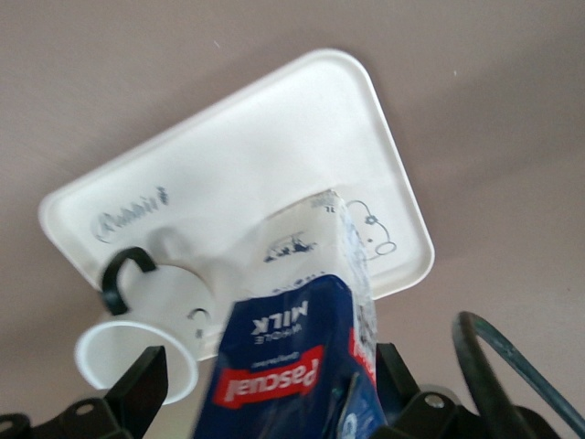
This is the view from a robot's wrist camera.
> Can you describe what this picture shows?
A robot gripper's camera looks at a milk carton and a white mug with a dark handle, with a white tray lying on a plain surface behind them.
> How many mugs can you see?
There is one mug.
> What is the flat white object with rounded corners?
It is a tray.
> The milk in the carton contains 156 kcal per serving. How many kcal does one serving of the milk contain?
One serving of the milk contains 156 kcal.
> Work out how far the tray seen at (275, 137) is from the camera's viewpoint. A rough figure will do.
About 276 mm.
